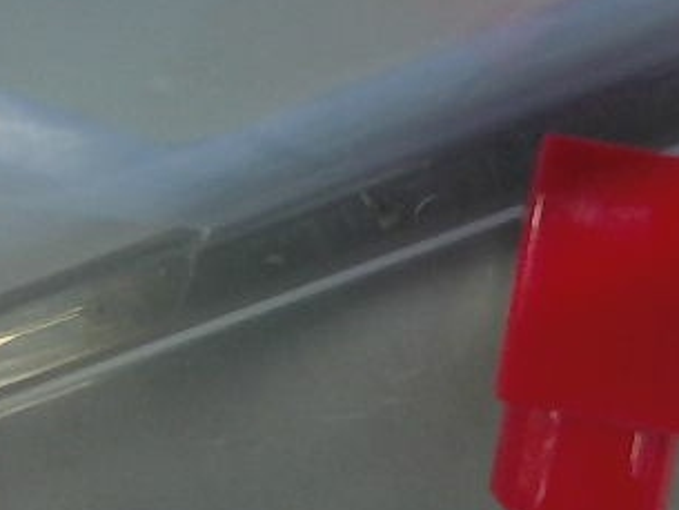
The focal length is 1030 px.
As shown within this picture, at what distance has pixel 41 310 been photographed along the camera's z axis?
0.186 meters

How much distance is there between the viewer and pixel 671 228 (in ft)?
0.442

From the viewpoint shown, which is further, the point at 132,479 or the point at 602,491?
the point at 132,479

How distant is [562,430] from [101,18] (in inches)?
4.16

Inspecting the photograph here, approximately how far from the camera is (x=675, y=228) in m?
0.135

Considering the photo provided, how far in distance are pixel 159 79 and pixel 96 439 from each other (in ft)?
0.211

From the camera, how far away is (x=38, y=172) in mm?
186

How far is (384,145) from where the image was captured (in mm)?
176

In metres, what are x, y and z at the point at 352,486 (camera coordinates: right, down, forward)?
(0.002, 0.040, 0.180)

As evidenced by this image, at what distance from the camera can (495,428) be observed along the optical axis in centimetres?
17.6

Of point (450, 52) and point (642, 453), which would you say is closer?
point (642, 453)

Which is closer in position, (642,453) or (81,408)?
(642,453)

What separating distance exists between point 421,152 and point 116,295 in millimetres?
59

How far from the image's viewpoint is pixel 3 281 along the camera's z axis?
0.187 m

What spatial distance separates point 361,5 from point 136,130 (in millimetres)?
45

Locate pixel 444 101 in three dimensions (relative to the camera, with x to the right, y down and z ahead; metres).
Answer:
(0.018, -0.026, 0.175)

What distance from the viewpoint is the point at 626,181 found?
0.136m

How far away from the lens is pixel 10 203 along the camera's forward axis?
0.187m

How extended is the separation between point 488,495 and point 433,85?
0.233 feet

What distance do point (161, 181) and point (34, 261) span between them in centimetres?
2.7

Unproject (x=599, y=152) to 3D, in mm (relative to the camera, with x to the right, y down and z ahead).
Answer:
(35, -14, 136)
